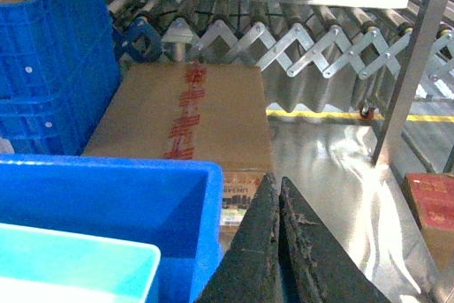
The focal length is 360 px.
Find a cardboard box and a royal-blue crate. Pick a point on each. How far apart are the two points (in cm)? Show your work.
Cardboard box: pixel (171, 111), depth ≈ 83.9 cm
Royal-blue crate: pixel (20, 49), depth ≈ 54.8 cm
Offset across the image ≈ 20.5 cm
Depth offset = 83.9 - 54.8 = 29.1 cm
Total distance = √(offset across the image² + depth offset²) = √(20.5² + 29.1²) = 35.6 cm
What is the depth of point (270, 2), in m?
1.09
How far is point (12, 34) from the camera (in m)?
0.53
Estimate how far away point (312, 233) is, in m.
0.08
